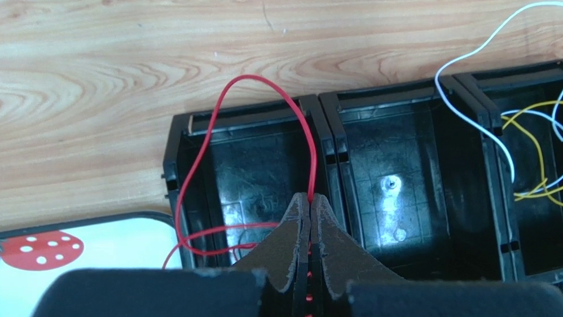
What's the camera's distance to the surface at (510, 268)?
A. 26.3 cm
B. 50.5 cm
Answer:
A
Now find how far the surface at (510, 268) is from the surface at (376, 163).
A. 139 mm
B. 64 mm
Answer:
A
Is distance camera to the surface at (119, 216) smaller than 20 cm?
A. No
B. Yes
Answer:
A
